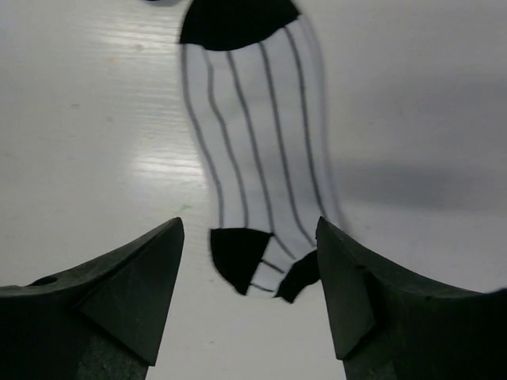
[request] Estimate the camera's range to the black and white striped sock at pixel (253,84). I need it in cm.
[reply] 19.0 centimetres
